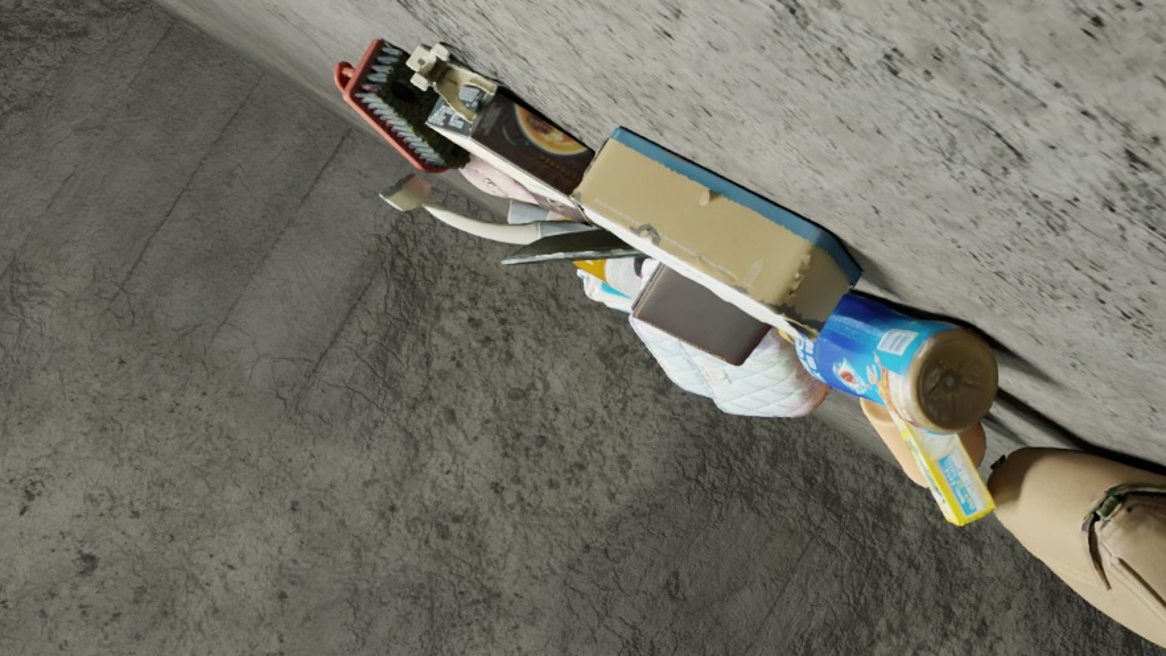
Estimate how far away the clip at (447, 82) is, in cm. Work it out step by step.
Edge pixels: (411, 52), (483, 103)
Physical size ≈ 6.5 cm
Size in pixels = √((483 - 411)² + (103 - 52)²) = 88 px
Focal length ≈ 1210 px
Depth = focal length × physical size / size in pixels = 1210 × 6.5 / 88 = 89.4 cm
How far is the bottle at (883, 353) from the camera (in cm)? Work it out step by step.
Edge pixels: (795, 338), (979, 422)
Physical size ≈ 13.2 cm
Size in pixels = √((979 - 795)² + (422 - 338)²) = 202 px
Depth = focal length × physical size / size in pixels = 1210 × 13.2 / 202 = 79.1 cm
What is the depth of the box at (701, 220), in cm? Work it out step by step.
Edge pixels: (594, 157), (840, 300)
Physical size ≈ 17.4 cm
Size in pixels = √((840 - 594)² + (300 - 157)²) = 285 px
Depth = focal length × physical size / size in pixels = 1210 × 17.4 / 285 = 73.9 cm
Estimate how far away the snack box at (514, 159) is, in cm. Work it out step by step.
Edge pixels: (428, 115), (582, 210)
Physical size ≈ 14.3 cm
Size in pixels = √((582 - 428)² + (210 - 115)²) = 181 px
Depth = focal length × physical size / size in pixels = 1210 × 14.3 / 181 = 95.6 cm
